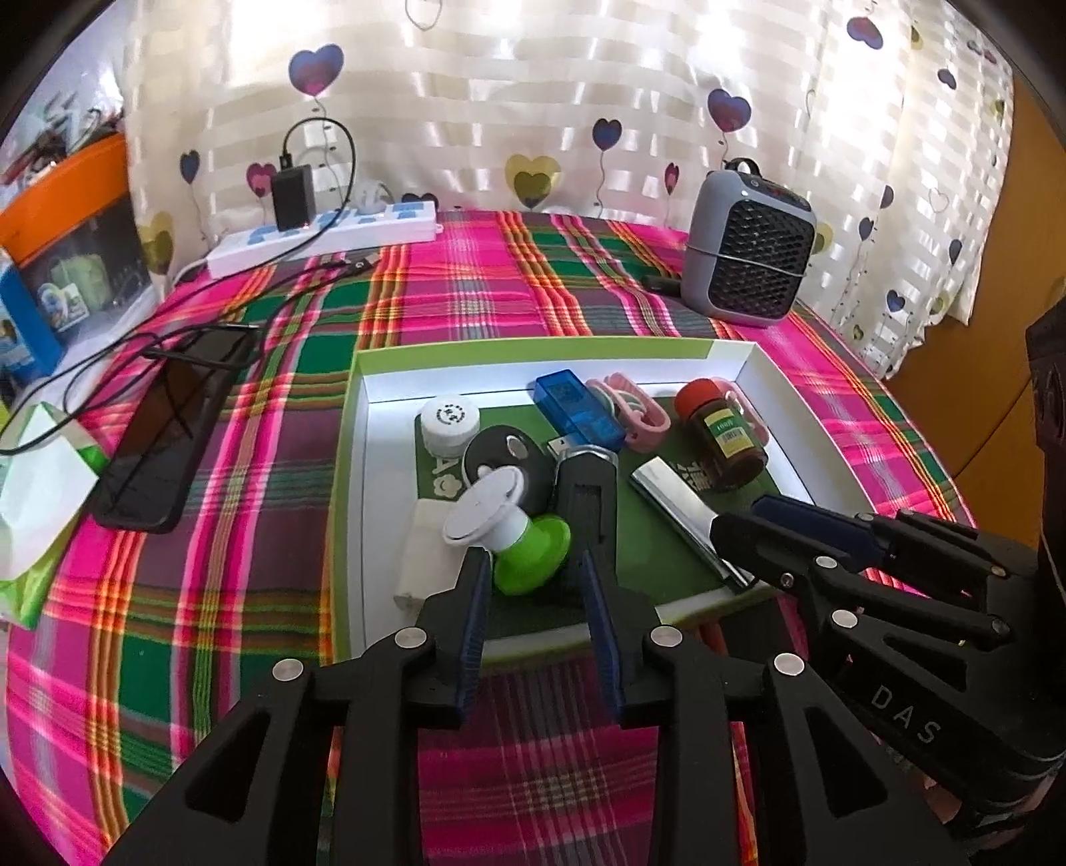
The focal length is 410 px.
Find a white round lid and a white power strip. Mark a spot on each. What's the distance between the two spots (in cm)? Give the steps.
White round lid: at (490, 500), depth ≈ 13.4 cm
White power strip: at (408, 220), depth ≈ 34.4 cm
Gap across the image ≈ 26.6 cm
Depth gap = 34.4 - 13.4 = 21.0 cm
Straight-line distance = sqrt(gap across the image^2 + depth gap^2) = sqrt(26.6^2 + 21.0^2) = 33.9 cm
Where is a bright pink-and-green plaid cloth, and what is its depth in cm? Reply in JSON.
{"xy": [238, 548], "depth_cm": 14.5}
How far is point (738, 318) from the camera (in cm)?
30.9
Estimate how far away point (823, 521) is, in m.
0.12
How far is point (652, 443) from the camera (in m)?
0.20
